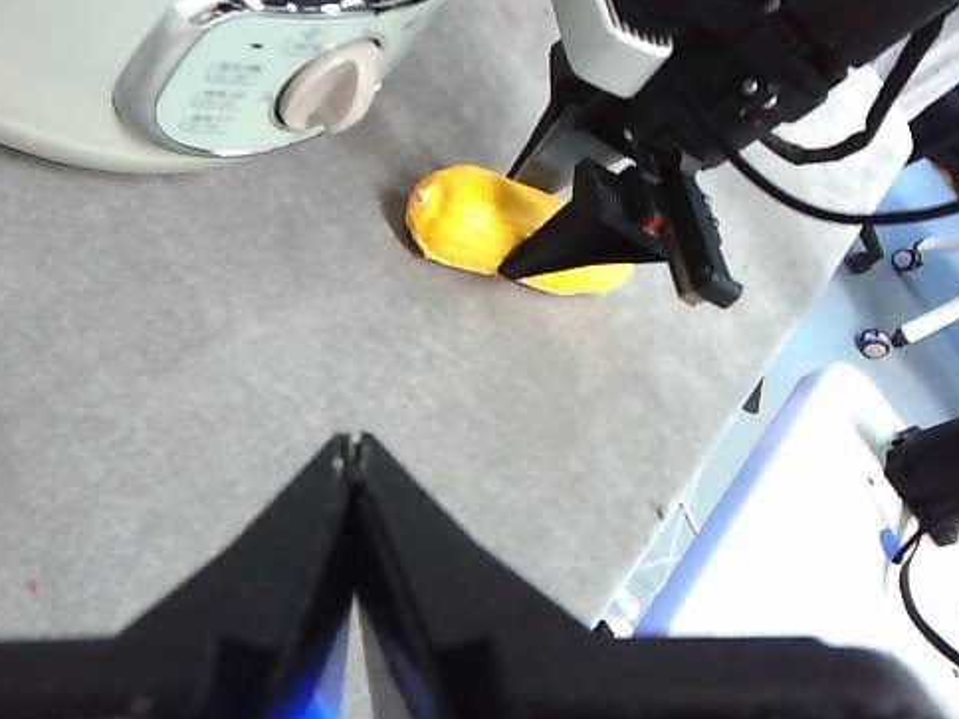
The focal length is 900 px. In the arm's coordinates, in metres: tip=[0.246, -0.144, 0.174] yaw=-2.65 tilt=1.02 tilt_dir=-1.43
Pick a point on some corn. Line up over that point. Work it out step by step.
Corn: at (470, 212)
Spot straight below the gripper: (56, 661)
Gap right in the image ~ 0.134 m
Gap up in the image ~ 0.185 m
Image right, in the arm's axes = (cos(yaw), sin(yaw)) = (cos(-2.65), sin(-2.65)) = (-0.882, -0.472)
Image up, in the arm's axes = (-sin(yaw), cos(yaw)) = (0.472, -0.882)
Move = gap right * image right + gap up * image up = 0.134 * (-0.882, -0.472) + 0.185 * (0.472, -0.882) = (-0.031, -0.226) m
Goal = tip + move = (0.246, -0.144) + (-0.031, -0.226) = (0.215, -0.370) m
Length of the move = sqrt((-0.031)**2 + (-0.226)**2) = 0.228 m
Lined up before the move (within 0.02 m)? 0.228 >= 0.02, so no
